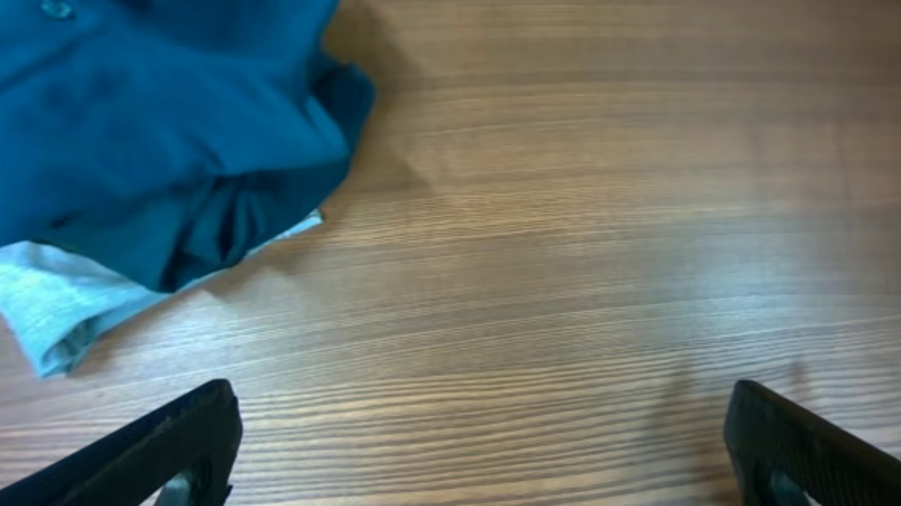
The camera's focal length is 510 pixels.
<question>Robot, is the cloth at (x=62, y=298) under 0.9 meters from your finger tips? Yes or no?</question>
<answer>yes</answer>
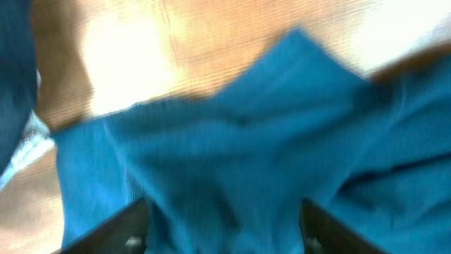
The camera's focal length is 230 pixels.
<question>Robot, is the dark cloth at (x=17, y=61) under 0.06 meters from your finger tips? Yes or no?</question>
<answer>no</answer>
